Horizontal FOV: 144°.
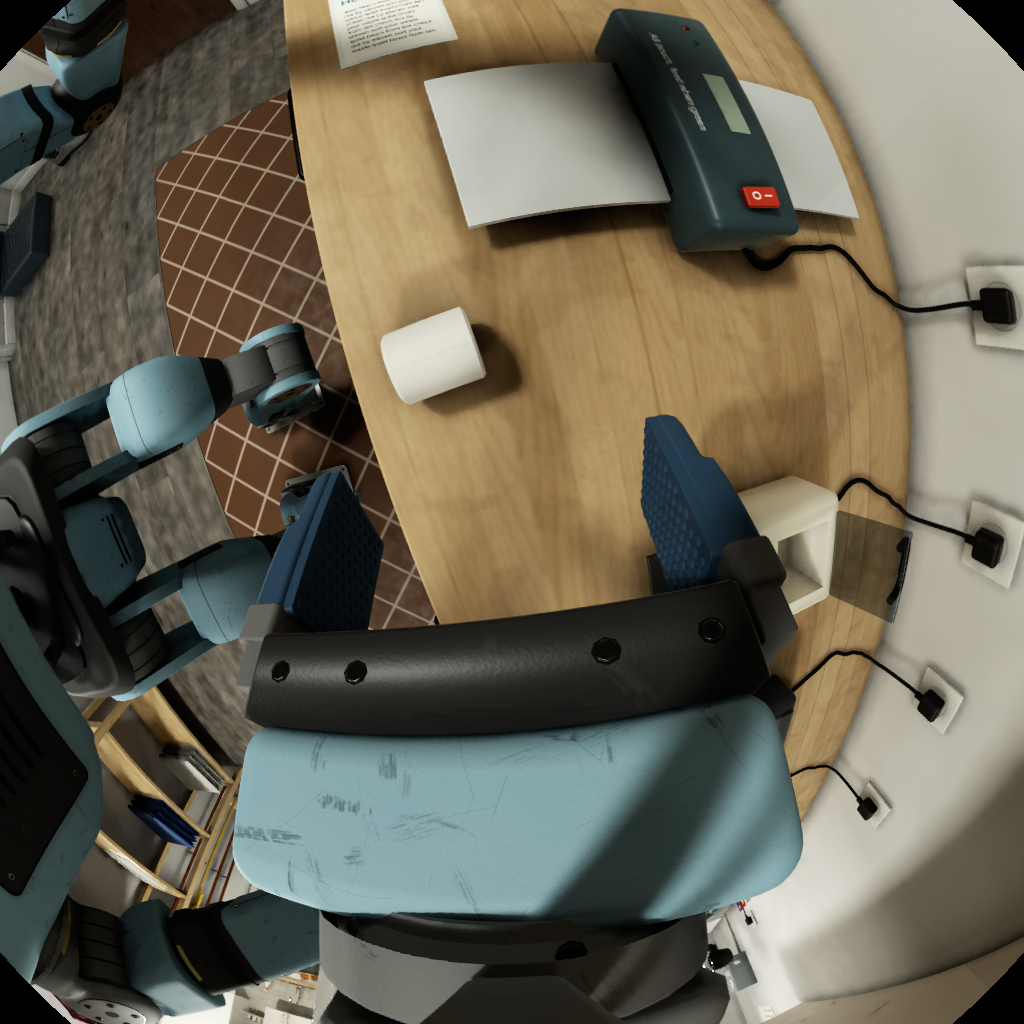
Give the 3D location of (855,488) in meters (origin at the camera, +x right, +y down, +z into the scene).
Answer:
(0.394, -0.027, 0.350)

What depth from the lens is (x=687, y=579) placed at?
0.095 meters

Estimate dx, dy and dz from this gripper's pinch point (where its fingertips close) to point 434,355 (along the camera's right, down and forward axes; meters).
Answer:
(-0.043, -0.088, 0.103)

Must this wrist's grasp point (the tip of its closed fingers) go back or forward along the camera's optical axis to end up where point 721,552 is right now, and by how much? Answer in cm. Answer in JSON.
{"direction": "back", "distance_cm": 5.4}

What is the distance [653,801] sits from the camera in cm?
4.2

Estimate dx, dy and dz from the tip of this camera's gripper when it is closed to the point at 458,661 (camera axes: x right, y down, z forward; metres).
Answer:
(-0.004, 0.033, -0.067)

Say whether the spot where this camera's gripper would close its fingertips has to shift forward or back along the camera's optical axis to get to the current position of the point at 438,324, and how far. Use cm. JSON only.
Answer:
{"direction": "forward", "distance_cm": 10.2}

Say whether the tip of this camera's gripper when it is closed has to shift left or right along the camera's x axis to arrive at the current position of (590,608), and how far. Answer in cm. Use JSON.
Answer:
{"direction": "right", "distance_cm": 1.8}

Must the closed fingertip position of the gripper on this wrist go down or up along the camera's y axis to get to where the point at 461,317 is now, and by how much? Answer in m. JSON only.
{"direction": "up", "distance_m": 0.113}

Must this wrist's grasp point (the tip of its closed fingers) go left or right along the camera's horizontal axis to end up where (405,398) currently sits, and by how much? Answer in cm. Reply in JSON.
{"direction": "left", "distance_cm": 6.4}

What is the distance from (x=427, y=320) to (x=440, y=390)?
1.88 inches

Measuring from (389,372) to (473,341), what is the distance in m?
0.056

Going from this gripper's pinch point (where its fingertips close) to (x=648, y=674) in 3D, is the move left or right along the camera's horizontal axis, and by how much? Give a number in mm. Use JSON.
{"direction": "right", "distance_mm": 25}

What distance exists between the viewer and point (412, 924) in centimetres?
3.3

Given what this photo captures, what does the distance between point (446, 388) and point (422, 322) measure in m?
0.047

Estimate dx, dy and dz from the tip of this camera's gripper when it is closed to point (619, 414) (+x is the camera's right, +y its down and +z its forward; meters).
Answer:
(0.089, -0.069, 0.175)

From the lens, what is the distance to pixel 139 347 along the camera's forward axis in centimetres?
95.8

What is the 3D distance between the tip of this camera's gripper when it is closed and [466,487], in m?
0.187

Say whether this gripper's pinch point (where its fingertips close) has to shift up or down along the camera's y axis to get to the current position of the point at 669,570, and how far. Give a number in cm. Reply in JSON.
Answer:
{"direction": "down", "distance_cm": 2.5}

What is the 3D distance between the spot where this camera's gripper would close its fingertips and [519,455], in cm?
18.3
